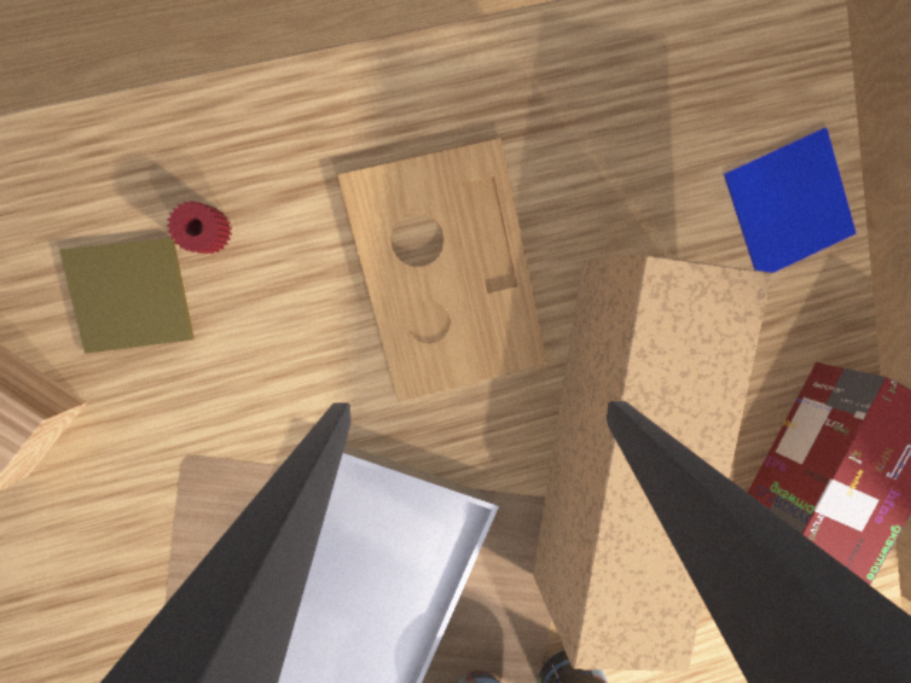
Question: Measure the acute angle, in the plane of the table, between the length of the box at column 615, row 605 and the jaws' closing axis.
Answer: 83 degrees

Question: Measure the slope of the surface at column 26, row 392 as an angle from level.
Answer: 90 degrees

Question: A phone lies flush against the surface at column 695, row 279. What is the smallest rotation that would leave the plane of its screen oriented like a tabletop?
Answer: 0 degrees

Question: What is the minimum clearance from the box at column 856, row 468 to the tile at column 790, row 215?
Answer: 83 mm

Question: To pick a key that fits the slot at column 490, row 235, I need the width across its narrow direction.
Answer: 22 mm

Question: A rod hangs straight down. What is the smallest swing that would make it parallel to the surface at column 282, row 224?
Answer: 90 degrees

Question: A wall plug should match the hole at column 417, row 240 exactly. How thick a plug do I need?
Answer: 36 mm

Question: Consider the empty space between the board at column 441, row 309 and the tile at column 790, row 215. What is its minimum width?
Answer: 159 mm

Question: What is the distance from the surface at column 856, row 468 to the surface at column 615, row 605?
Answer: 200 mm

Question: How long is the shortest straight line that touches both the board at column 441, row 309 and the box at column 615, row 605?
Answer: 16 mm

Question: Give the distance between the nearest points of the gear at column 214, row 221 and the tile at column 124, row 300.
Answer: 7 mm

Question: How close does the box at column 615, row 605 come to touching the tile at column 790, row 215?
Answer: 57 mm

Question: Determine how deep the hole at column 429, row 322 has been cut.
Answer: 3 mm

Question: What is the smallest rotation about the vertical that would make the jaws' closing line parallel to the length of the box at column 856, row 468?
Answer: 66 degrees

